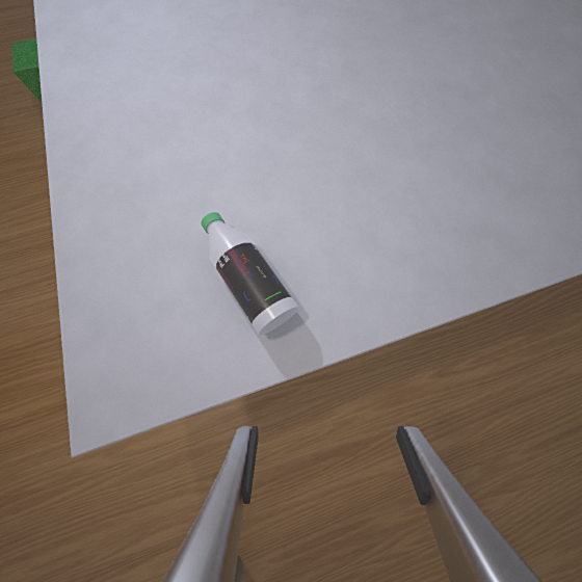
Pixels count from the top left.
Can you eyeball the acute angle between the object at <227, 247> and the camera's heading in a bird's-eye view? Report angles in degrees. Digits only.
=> 35
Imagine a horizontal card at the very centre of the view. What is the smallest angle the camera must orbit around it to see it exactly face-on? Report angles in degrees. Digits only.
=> 18
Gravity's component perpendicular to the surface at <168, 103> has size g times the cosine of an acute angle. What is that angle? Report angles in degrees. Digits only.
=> 0
